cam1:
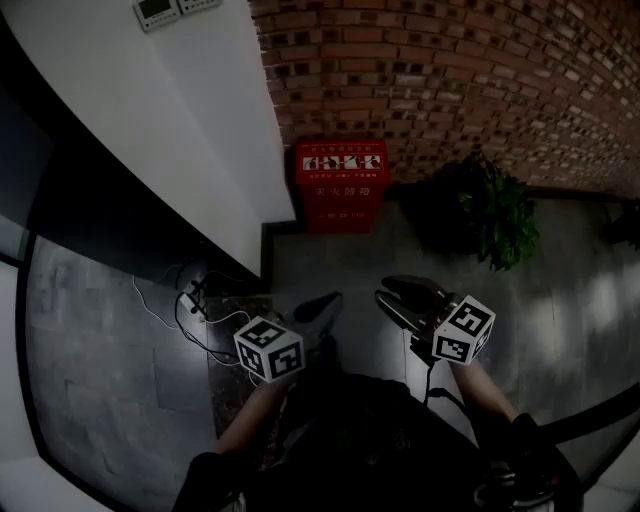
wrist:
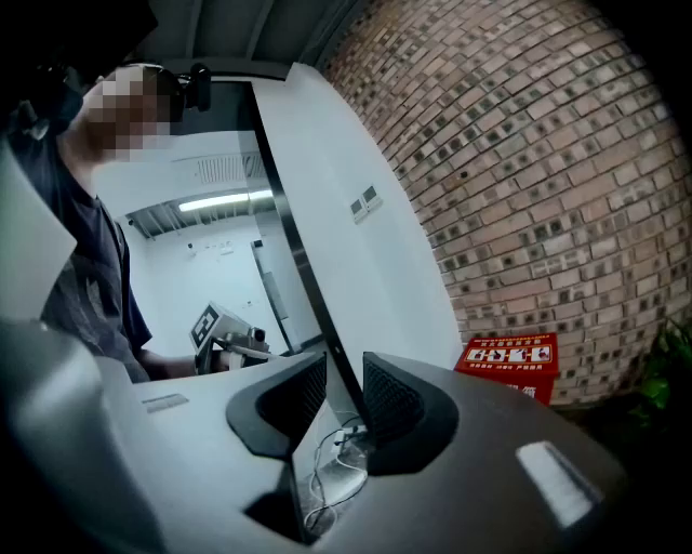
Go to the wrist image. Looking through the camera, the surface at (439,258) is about 67 centimeters away.
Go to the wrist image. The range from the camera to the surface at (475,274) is 56 centimeters.
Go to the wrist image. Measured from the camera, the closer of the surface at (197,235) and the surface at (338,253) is the surface at (338,253).
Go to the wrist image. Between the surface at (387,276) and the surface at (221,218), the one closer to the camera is the surface at (387,276).
